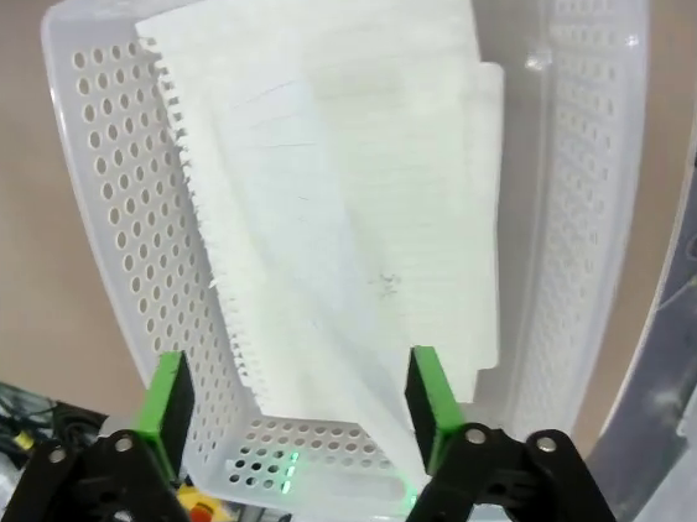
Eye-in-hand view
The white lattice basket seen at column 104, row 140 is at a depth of 17.1 centimeters.
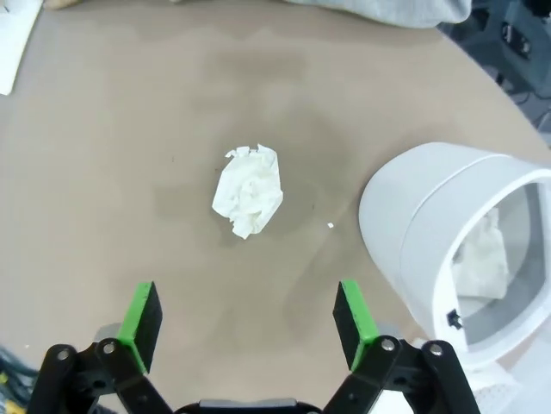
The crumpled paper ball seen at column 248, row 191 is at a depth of 23.7 centimeters.
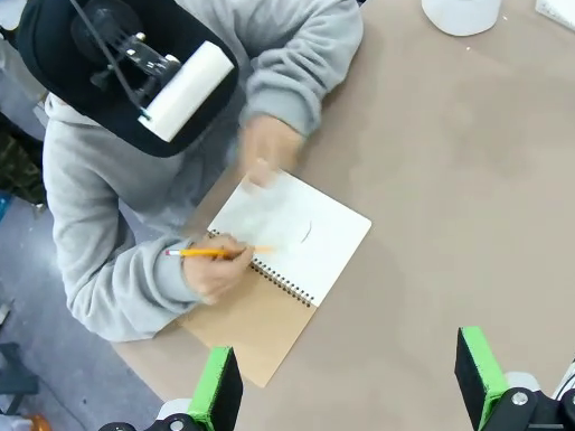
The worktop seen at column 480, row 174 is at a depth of 53.4 centimeters.
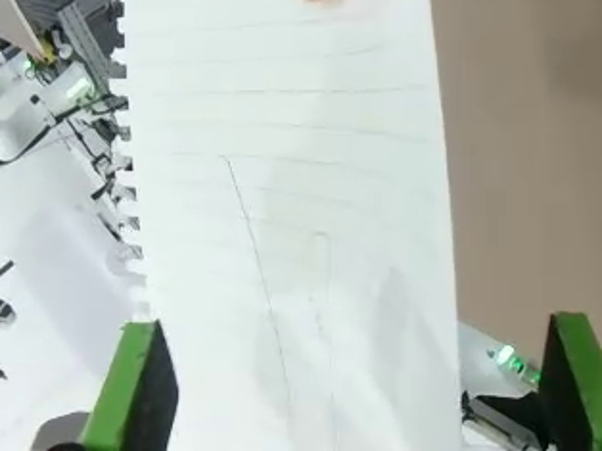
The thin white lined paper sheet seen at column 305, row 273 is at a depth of 16.8 centimeters.
